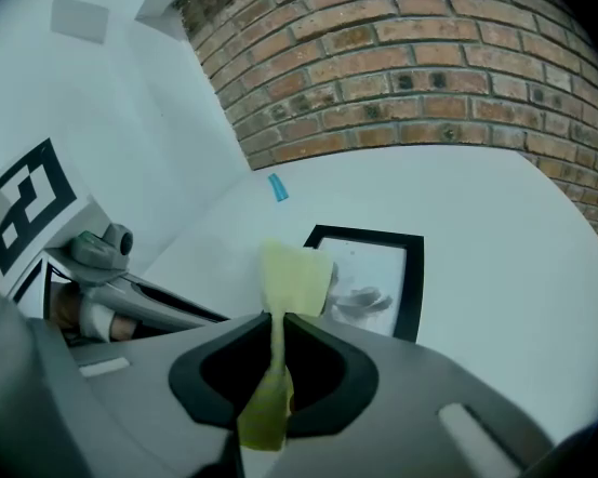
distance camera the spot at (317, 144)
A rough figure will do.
Roughly 16 in

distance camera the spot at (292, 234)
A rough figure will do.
Roughly 8 in

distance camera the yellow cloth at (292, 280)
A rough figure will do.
Roughly 5 in

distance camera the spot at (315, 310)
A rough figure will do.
Roughly 5 in

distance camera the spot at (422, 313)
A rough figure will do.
Roughly 4 in

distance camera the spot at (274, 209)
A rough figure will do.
Roughly 11 in

